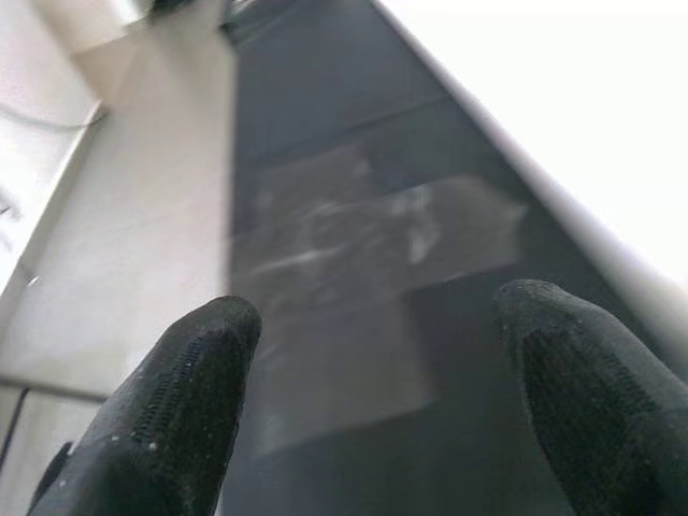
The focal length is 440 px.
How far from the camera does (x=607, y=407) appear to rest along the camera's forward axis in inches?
2.50

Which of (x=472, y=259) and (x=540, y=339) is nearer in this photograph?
(x=540, y=339)

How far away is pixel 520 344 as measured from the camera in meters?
0.083

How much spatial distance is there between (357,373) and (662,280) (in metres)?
0.136

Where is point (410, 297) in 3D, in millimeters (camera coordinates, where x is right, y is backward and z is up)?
(31, -220, -20)

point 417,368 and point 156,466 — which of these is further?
point 417,368

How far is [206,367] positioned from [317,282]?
175 millimetres

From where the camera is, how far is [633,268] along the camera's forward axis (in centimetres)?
18.9

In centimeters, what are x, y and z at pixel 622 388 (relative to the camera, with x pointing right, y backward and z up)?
(4.0, -6.3, -1.9)

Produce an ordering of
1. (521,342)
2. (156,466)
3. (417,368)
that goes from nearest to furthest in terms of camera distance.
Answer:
(156,466) < (521,342) < (417,368)

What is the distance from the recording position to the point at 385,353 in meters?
0.203

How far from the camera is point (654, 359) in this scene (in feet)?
0.218

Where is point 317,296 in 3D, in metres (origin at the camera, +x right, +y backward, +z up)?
(-0.016, -0.239, -0.021)

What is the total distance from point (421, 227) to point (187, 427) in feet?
0.655

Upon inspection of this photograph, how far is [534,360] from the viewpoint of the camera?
0.079m

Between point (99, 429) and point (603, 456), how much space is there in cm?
7.1

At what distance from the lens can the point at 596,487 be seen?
64 mm

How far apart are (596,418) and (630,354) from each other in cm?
1.1

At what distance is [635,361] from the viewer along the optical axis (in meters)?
0.065

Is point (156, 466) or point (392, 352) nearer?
point (156, 466)

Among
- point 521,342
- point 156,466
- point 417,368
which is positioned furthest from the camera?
point 417,368

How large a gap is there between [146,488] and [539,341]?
0.065 meters

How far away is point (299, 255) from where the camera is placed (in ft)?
0.869
